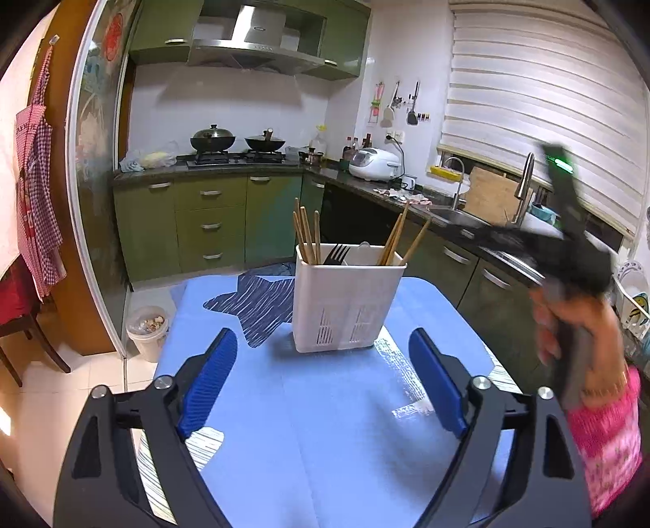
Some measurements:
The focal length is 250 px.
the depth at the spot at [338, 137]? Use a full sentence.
As far as I can tell, the spot at [338, 137] is 1964 millimeters from the camera.
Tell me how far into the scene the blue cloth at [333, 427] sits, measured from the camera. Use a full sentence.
The camera is separated from the blue cloth at [333, 427] by 264 millimeters.
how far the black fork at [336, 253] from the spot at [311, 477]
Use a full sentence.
The estimated distance from the spot at [311, 477] to the black fork at [336, 253] is 293 millimeters.
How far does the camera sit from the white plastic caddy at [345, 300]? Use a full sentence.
From the lens, the white plastic caddy at [345, 300] is about 326 millimeters away.
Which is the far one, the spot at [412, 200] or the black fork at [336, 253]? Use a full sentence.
Comparing how far the spot at [412, 200] and the black fork at [336, 253] are from the camera, the farther is the spot at [412, 200].
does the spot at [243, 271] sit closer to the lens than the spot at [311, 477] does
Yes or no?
No.
